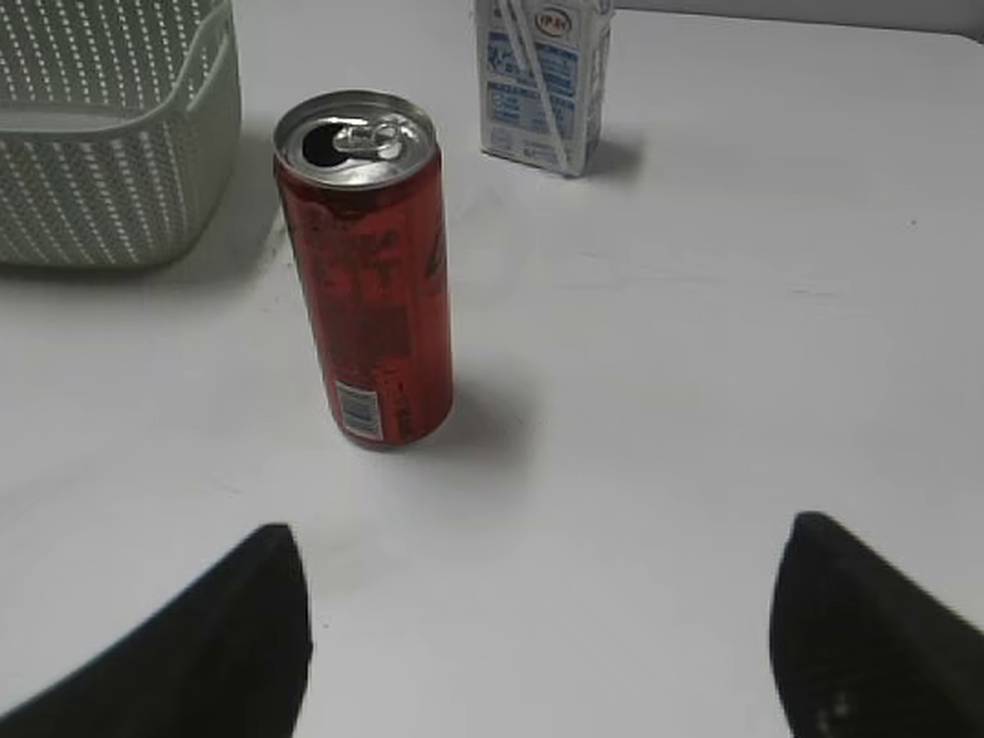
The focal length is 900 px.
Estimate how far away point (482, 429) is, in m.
0.39
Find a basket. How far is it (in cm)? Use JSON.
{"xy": [101, 101], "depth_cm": 52.0}
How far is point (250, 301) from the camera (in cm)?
43.6
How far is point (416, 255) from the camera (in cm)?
31.1
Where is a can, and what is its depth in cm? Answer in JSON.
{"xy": [358, 156], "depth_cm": 28.9}
